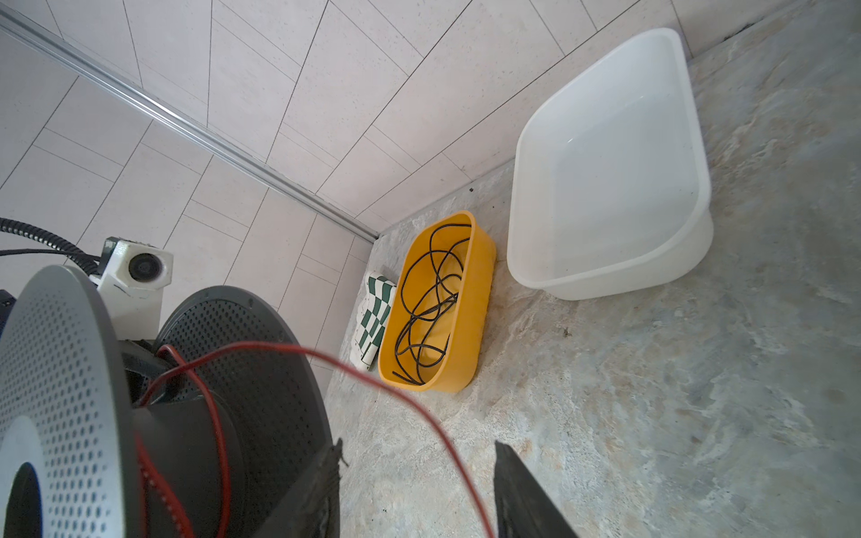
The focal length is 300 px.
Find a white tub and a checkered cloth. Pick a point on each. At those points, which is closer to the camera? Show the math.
White tub: at (611, 228), depth ≈ 31.3 cm
Checkered cloth: at (369, 346), depth ≈ 58.4 cm
Comparison: 31.3 < 58.4
Answer: white tub
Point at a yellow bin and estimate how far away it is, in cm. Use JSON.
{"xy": [458, 327], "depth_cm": 36.0}
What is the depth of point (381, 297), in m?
0.657
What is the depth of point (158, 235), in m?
0.656
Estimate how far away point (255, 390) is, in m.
0.147
